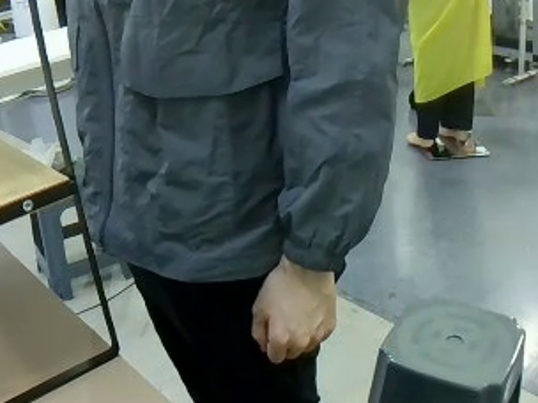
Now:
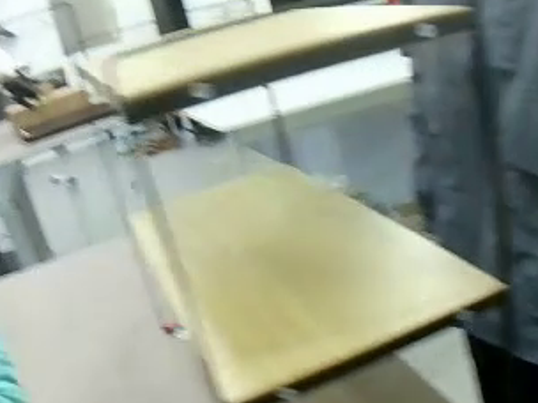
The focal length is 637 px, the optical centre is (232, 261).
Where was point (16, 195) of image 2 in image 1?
out of view
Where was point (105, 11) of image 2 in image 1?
out of view
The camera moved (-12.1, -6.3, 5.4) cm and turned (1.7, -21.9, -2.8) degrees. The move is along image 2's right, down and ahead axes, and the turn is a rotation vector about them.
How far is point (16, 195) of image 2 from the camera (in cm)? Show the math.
Match in image 1: out of view, so can't triangulate
Estimated depth ~ 245.2 cm
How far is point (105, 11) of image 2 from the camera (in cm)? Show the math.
Match in image 1: out of view, so can't triangulate
Estimated depth ~ 572.8 cm
